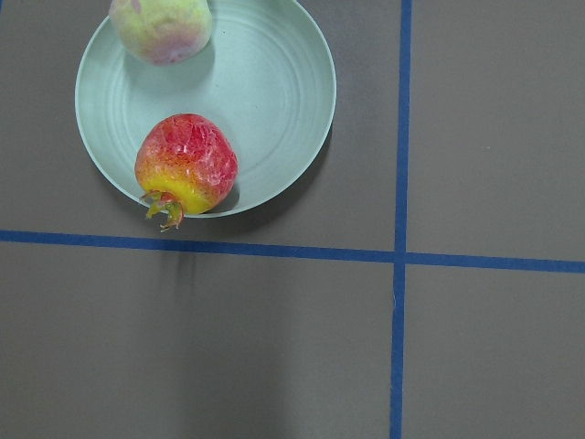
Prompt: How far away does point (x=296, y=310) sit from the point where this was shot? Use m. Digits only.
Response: 0.371

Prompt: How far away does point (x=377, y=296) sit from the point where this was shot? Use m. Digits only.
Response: 0.370

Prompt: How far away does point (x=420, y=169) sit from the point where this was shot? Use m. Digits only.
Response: 0.383

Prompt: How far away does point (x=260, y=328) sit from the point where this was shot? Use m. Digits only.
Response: 0.369

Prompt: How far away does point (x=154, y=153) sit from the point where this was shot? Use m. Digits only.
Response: 0.312

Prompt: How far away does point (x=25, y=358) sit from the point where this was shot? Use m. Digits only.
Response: 0.371

